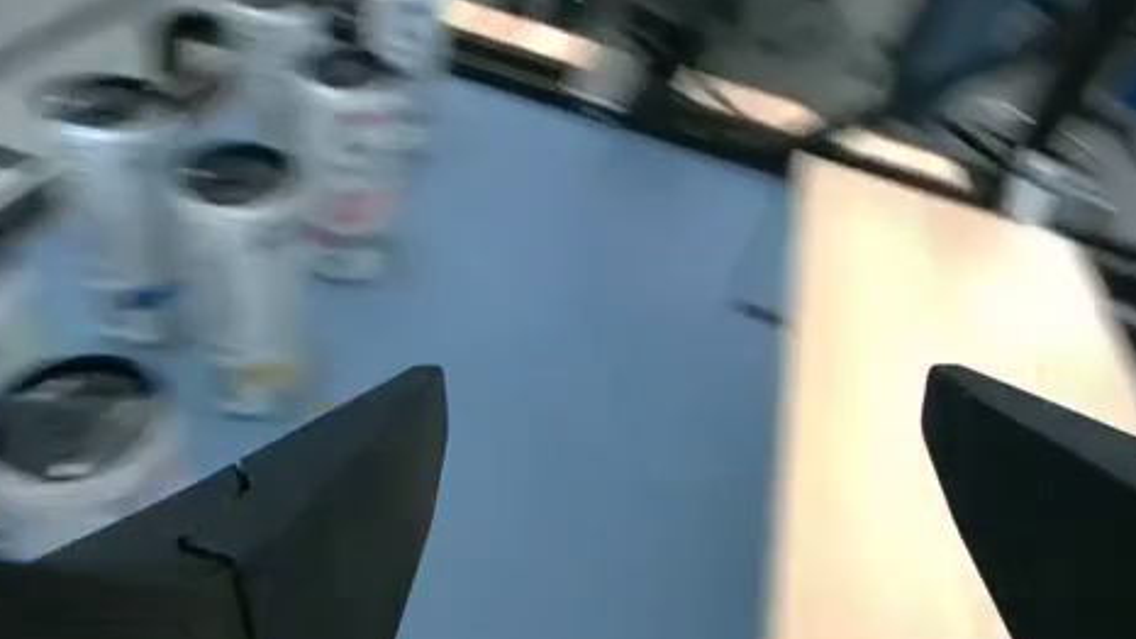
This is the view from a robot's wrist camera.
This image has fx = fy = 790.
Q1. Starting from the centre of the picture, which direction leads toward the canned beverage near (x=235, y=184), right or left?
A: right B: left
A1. B

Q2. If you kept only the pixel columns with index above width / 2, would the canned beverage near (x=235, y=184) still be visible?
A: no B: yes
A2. A

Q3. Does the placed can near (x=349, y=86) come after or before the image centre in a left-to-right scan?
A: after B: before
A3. B

